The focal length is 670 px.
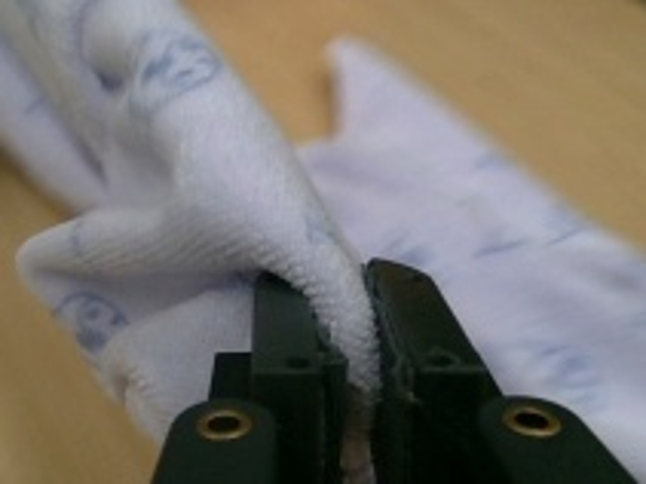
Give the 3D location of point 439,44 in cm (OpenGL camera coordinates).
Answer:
(6.6, 11.3, -39.0)

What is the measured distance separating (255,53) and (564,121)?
16.5 cm

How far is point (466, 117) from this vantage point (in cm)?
34.3

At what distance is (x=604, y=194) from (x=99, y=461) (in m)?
0.250

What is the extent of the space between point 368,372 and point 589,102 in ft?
1.065

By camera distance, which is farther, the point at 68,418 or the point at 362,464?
the point at 68,418

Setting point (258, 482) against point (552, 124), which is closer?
point (258, 482)

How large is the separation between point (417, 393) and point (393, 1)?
15.04 inches

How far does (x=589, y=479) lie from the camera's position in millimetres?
61

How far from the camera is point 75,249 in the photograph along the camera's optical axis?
0.136 m

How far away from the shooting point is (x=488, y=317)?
0.788ft

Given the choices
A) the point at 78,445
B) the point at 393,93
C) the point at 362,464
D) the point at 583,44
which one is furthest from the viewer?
the point at 583,44

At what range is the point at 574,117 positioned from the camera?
1.182 ft

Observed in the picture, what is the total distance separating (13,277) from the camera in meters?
0.229

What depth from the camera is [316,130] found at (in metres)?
0.317

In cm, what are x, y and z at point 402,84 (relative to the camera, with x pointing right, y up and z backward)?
(3.8, 7.6, -32.7)

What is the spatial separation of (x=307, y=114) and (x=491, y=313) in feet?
0.453

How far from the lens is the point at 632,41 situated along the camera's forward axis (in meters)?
0.432

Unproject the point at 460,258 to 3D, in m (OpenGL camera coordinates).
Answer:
(0.052, -0.007, -0.258)

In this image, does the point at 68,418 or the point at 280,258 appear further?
the point at 68,418

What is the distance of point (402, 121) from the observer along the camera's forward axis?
312 millimetres

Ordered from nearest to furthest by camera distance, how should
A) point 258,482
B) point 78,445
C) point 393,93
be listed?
point 258,482 < point 78,445 < point 393,93

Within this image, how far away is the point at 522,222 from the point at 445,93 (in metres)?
0.108
